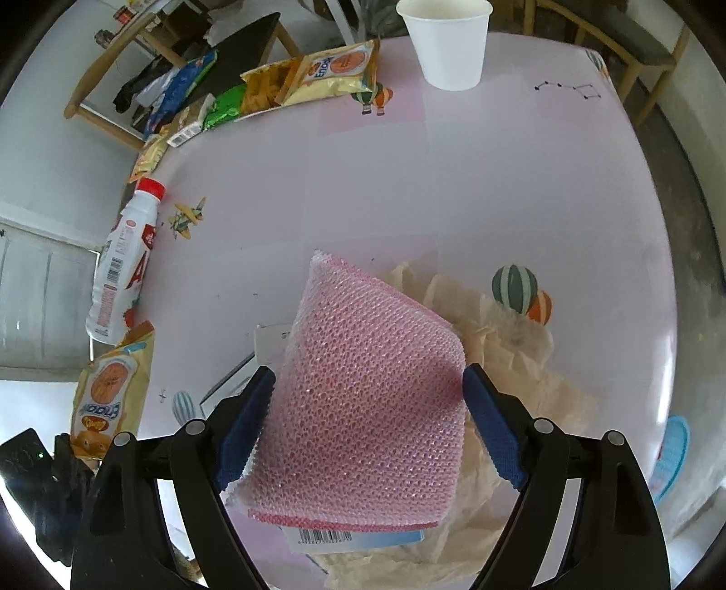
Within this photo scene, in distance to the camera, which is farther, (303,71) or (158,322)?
(158,322)

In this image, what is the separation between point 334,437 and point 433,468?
4.1 cm

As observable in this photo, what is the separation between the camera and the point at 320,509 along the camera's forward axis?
0.075 meters

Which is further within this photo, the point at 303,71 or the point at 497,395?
the point at 303,71

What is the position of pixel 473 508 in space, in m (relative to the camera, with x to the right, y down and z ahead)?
(0.059, 0.120, 0.118)

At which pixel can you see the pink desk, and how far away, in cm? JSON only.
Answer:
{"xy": [453, 181], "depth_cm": 14.6}

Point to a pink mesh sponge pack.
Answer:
[367, 400]

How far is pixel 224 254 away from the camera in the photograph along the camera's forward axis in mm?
185

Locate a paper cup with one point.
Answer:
(447,41)

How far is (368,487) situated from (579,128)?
0.789 feet

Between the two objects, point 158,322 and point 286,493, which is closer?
point 286,493

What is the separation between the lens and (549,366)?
0.120 meters

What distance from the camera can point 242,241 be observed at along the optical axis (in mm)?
181

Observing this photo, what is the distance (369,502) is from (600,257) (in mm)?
166

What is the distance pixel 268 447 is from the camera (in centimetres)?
8.2

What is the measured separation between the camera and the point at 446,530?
119 millimetres

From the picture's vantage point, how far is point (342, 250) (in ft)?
0.520

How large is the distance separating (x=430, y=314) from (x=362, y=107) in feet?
0.517

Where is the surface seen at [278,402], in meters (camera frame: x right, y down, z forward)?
(-0.033, 0.037, 0.090)

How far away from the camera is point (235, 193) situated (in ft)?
0.625
